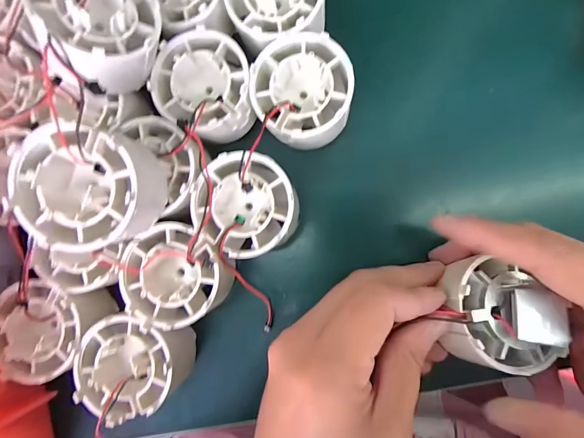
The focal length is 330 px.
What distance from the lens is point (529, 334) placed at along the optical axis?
0.134 metres

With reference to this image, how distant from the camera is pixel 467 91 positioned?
0.842ft

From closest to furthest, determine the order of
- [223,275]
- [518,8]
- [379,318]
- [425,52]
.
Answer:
1. [379,318]
2. [223,275]
3. [518,8]
4. [425,52]

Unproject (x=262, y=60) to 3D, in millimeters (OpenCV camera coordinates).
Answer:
(-15, -80, 169)

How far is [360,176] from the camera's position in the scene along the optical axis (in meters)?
0.281

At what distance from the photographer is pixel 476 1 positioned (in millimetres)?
229

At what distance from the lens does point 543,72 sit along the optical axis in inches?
8.90

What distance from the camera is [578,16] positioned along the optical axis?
0.203m

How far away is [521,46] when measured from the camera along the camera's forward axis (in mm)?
228

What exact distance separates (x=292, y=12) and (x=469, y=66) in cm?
15.7

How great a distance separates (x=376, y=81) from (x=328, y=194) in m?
0.099

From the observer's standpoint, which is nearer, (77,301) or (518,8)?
(77,301)

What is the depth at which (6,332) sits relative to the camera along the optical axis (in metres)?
0.179

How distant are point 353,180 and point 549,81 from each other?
0.153m

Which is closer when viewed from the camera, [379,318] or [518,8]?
[379,318]

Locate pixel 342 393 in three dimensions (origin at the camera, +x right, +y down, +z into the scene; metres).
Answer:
(0.017, 0.059, 0.111)

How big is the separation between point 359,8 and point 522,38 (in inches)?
4.60

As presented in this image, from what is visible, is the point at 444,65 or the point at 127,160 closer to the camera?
the point at 127,160

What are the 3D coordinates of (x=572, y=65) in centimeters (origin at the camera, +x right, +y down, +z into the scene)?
(18.8, -10.3, 21.4)

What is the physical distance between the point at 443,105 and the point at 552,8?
8.6cm

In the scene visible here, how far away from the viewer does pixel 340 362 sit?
0.113 metres

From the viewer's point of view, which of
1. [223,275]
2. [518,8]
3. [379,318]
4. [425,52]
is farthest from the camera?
[425,52]

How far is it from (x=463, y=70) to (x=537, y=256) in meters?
0.188
